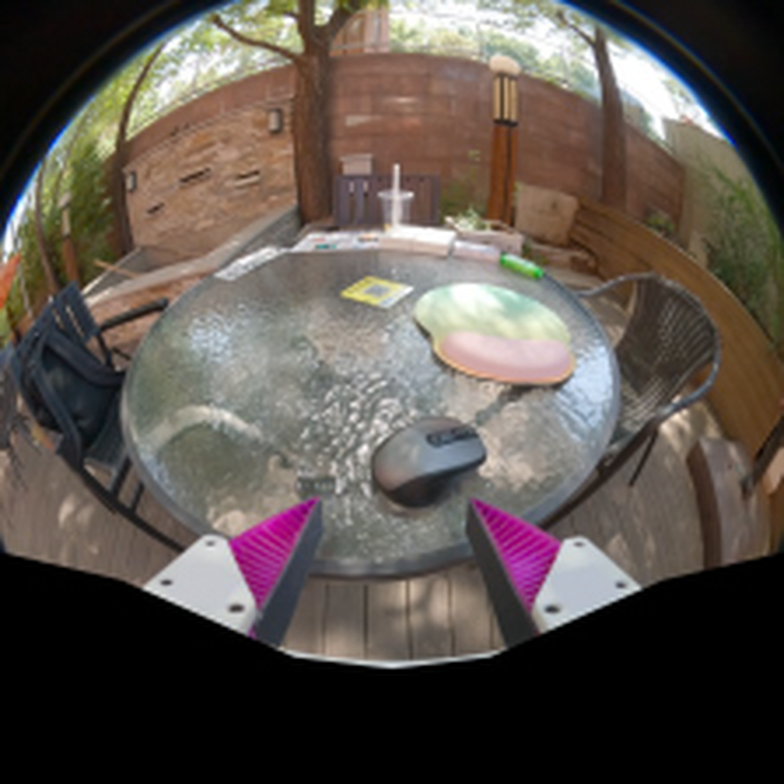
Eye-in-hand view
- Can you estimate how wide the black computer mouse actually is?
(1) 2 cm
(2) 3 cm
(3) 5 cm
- 3
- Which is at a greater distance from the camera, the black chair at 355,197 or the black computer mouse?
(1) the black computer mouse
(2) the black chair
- 2
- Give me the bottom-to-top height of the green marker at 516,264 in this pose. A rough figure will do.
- 2 cm
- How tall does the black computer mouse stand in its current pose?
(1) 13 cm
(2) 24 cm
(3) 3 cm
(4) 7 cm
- 3
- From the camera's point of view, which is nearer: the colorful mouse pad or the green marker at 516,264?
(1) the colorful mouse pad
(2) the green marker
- 1
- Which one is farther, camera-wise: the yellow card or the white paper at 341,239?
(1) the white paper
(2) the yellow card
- 1
